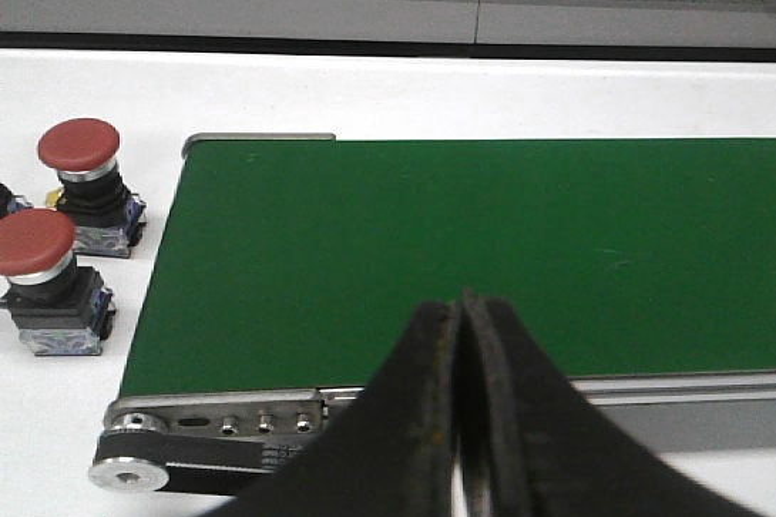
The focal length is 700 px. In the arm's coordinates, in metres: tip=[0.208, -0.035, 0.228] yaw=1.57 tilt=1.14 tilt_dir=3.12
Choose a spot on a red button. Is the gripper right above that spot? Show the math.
Red button: at (77, 144)
Where the gripper would land: below the picture
Error right in the picture ≈ -0.181 m
Error up in the picture ≈ 0.210 m
Picture right, in the arm's axes = (cos(yaw), sin(yaw)) = (cos(1.57), sin(1.57)) = (0.001, 1.000)
Picture up, in the arm's axes = (-sin(yaw), cos(yaw)) = (-1.000, 0.001)
Move = error right · picture right + error up · picture up = -0.181 · (0.001, 1.000) + 0.210 · (-1.000, 0.001) = (-0.210, -0.181) m
Target = tip + move = (0.208, -0.035) + (-0.210, -0.181) = (-0.002, -0.216) m
Distance to move = √((-0.210)² + (-0.181)²) = 0.277 m
Lined up (within 0.02 m)? 0.277 ≥ 0.02, so no
